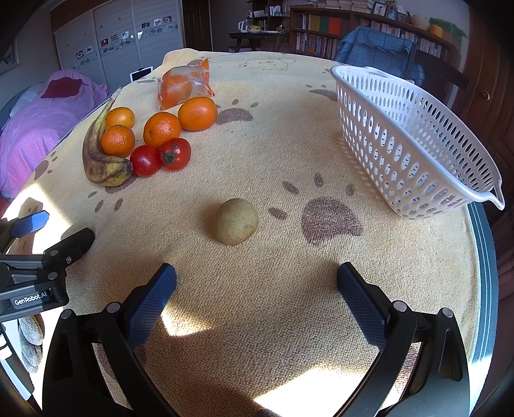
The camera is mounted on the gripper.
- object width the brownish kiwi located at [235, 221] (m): 0.027
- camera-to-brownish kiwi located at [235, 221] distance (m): 0.110
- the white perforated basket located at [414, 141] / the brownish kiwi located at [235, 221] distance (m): 0.108
